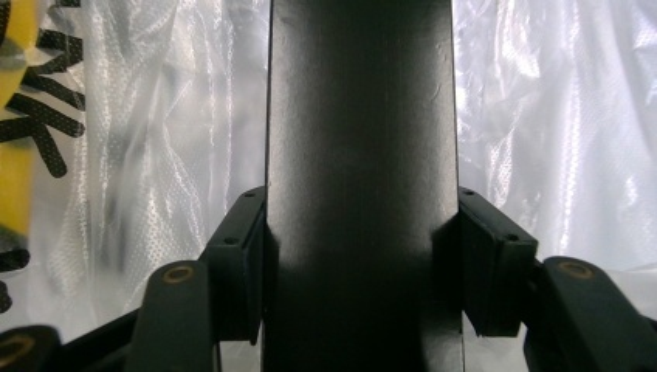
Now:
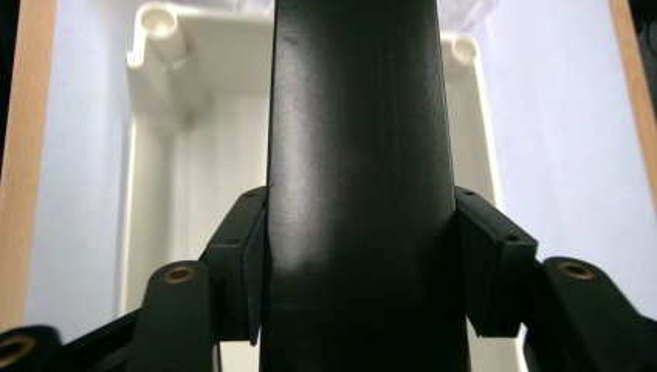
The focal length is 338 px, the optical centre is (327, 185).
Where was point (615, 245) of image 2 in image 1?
out of view
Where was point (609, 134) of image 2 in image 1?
out of view
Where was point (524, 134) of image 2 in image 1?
out of view
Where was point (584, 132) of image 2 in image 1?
out of view
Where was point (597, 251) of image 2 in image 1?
out of view
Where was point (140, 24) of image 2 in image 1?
out of view
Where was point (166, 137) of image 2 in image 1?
out of view
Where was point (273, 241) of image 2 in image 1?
moved
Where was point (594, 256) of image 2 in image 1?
out of view
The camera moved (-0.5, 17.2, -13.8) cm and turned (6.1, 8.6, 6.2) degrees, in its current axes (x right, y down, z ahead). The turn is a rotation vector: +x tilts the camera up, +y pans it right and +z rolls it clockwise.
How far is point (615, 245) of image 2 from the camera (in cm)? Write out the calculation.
In image 1: out of view, so can't triangulate
Estimated depth ≈ 31.0 cm
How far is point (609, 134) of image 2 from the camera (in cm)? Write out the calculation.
In image 1: out of view, so can't triangulate
Estimated depth ≈ 33.4 cm
